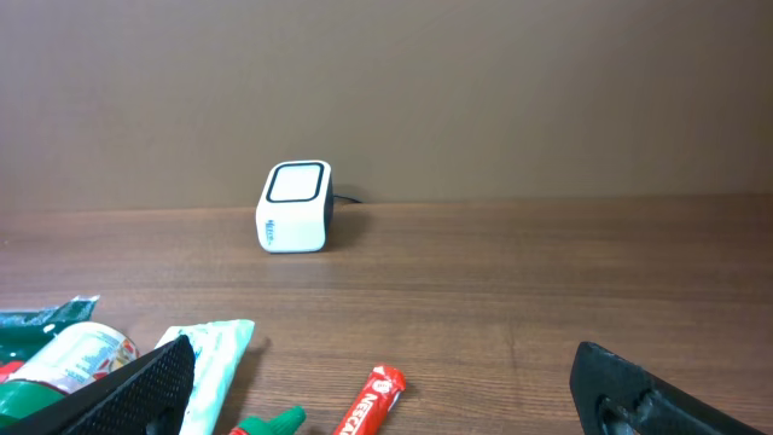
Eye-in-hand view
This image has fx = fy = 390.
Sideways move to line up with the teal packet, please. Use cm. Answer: Left 34.1 centimeters
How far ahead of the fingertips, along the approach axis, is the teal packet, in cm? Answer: Roughly 22.1 centimeters
